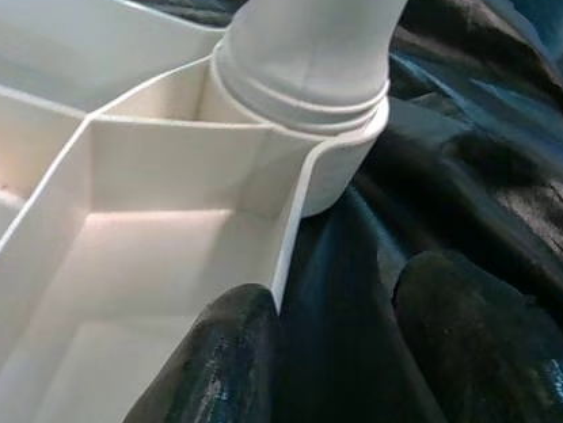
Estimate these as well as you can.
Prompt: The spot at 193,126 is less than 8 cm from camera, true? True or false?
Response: False.

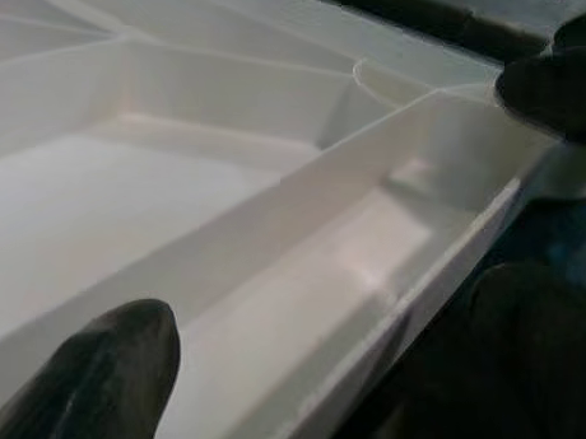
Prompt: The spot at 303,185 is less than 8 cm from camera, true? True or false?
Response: False.

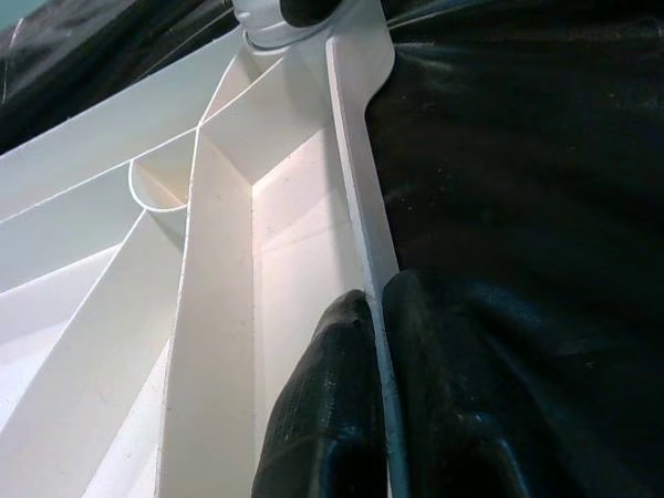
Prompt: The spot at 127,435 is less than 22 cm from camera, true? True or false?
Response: True.

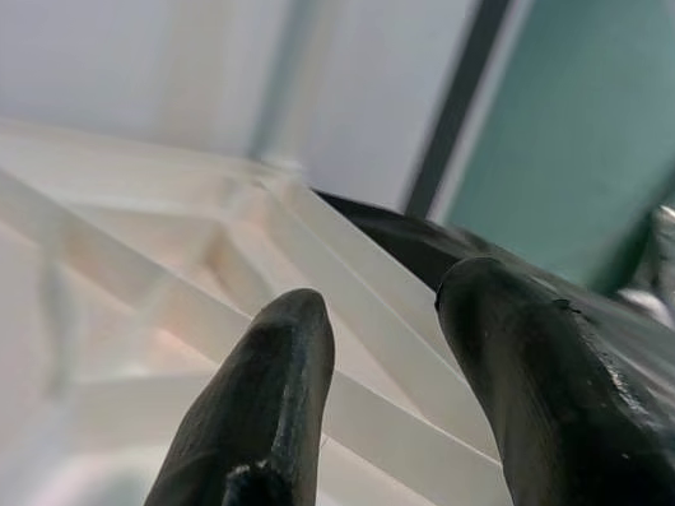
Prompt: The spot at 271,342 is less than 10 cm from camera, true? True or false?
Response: True.

